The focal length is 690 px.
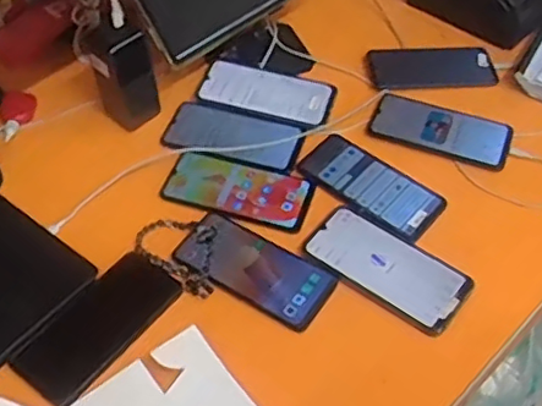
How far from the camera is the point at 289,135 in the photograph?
2.775 feet

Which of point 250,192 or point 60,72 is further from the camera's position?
point 60,72

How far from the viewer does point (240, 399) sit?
0.623 meters

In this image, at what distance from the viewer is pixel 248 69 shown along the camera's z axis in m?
0.893

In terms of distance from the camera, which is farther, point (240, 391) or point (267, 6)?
point (267, 6)

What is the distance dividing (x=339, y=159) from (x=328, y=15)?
9.44 inches

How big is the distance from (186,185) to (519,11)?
531mm

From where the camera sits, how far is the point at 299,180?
77.3 cm

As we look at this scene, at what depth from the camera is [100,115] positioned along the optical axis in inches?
33.03

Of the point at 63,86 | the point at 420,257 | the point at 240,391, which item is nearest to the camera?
the point at 240,391

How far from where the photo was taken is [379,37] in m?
0.943

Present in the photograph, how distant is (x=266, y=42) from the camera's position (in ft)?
3.040

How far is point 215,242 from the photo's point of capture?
73.3 centimetres

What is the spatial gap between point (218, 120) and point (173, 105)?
59 mm

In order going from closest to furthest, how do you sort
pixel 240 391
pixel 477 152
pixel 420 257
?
pixel 240 391, pixel 420 257, pixel 477 152

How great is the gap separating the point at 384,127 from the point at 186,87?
0.254m

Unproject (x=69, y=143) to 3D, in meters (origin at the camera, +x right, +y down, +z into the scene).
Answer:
(-0.242, -0.071, 0.833)

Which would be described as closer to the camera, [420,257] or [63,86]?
[420,257]

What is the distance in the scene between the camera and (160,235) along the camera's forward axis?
743 millimetres

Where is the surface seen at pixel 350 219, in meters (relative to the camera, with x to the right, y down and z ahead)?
(0.087, 0.018, 0.752)

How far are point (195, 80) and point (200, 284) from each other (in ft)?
0.971

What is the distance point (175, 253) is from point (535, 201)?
403 mm

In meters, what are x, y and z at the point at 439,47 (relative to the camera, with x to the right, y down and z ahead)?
(0.233, -0.215, 0.944)
